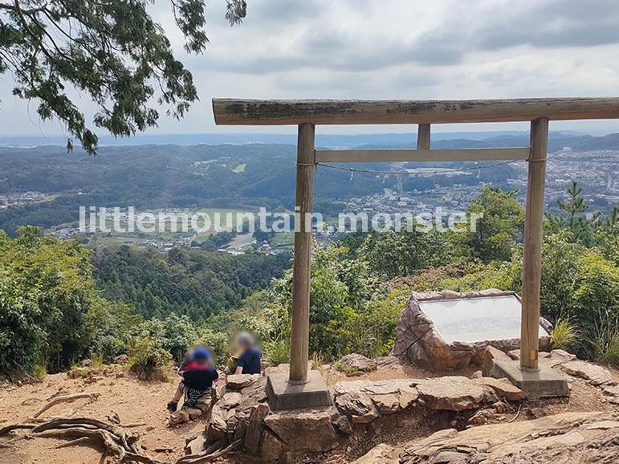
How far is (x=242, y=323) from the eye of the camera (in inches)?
367

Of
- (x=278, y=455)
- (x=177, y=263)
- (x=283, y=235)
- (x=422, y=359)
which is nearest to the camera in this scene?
(x=278, y=455)

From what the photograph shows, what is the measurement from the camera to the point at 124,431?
4.60 meters

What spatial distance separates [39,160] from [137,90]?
2029 inches

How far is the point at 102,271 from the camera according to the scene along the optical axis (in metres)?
24.6

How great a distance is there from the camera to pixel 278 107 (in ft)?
13.0

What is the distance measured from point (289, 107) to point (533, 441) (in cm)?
284

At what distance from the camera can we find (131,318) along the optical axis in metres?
13.8

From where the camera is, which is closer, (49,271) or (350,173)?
(350,173)

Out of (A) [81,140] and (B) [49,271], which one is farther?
(B) [49,271]

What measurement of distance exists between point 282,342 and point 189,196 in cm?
4774

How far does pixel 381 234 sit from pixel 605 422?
48.1ft

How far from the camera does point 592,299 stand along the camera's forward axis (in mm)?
6945

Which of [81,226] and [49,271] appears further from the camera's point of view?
[81,226]

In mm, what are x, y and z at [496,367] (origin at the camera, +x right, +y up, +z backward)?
(1849, -1342, -5046)

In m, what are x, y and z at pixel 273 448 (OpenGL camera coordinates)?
(-0.29, -1.73, -3.97)

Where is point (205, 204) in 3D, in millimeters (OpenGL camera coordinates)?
(-11101, 2936, -52315)

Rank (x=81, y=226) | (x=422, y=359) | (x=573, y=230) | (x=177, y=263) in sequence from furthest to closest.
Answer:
(x=81, y=226)
(x=177, y=263)
(x=573, y=230)
(x=422, y=359)

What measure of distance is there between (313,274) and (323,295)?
0.41 metres

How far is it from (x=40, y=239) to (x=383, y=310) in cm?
874

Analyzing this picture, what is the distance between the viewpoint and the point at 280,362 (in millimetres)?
6715

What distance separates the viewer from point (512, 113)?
4.34 meters

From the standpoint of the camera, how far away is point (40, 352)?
7574 millimetres
